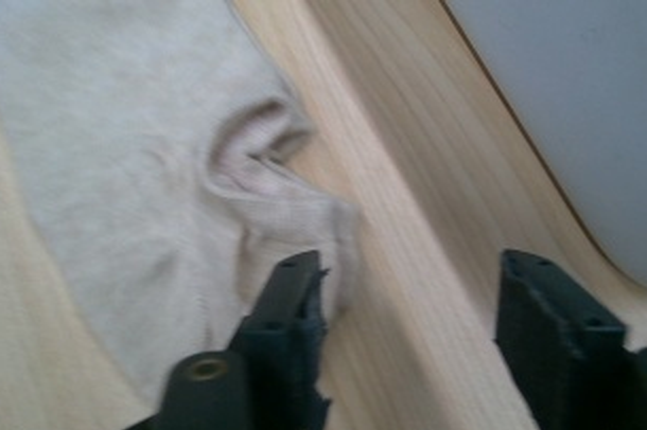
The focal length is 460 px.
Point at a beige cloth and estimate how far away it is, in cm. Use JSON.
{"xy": [153, 121], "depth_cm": 15.1}
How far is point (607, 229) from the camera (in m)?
0.137
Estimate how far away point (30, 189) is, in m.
0.144
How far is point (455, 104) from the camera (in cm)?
15.9
